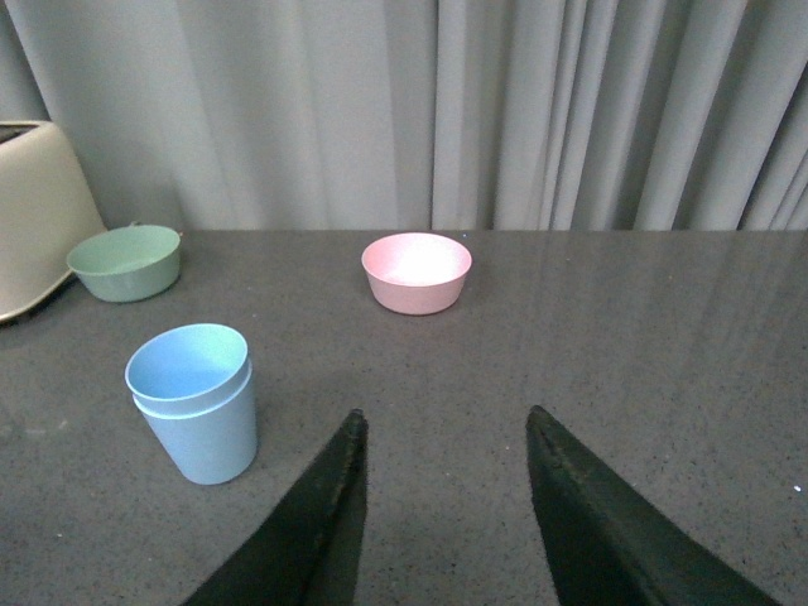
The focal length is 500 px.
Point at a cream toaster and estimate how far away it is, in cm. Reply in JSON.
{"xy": [48, 213], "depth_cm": 57.7}
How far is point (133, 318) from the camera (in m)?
0.54
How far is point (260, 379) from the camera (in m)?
0.46
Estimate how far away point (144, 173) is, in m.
0.71
